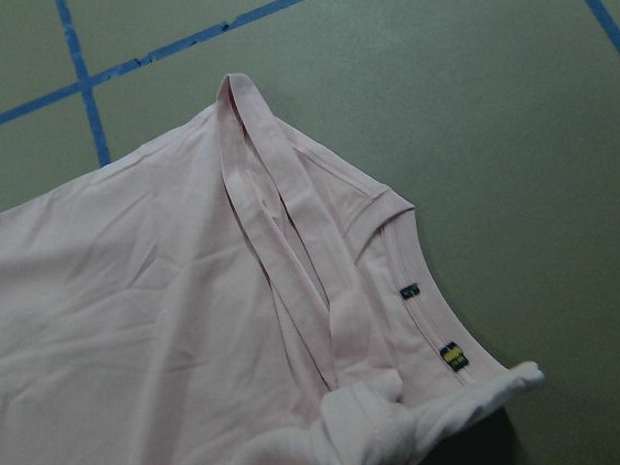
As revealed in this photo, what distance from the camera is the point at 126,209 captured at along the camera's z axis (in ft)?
1.273

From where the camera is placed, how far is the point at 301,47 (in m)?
0.405

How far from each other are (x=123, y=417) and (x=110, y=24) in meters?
0.319

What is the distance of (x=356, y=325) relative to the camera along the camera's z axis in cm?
34.4

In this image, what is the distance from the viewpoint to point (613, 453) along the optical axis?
305 mm

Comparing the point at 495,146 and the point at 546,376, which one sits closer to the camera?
the point at 546,376

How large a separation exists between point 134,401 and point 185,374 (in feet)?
0.132

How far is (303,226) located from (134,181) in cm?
13.9

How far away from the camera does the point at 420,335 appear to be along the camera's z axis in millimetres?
338

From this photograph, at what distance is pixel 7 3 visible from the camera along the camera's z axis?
17.91 inches

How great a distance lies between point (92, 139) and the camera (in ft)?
1.337

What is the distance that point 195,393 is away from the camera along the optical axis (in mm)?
345

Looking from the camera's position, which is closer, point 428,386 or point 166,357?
point 428,386

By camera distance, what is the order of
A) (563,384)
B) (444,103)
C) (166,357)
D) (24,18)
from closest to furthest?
(563,384) < (166,357) < (444,103) < (24,18)

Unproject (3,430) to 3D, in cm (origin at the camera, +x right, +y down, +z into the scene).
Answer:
(-21.5, 13.9, 35.7)

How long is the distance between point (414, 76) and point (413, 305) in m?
0.173

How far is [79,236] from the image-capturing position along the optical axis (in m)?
0.386

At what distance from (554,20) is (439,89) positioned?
0.102 m

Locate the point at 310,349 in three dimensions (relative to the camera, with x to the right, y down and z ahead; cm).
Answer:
(0.0, 7.9, 34.4)

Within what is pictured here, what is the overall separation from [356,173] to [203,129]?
4.95 inches

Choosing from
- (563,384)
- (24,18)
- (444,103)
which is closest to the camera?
(563,384)

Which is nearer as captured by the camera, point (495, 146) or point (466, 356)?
point (466, 356)

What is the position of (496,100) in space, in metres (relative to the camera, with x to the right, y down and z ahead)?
(0.137, -0.096, 0.373)
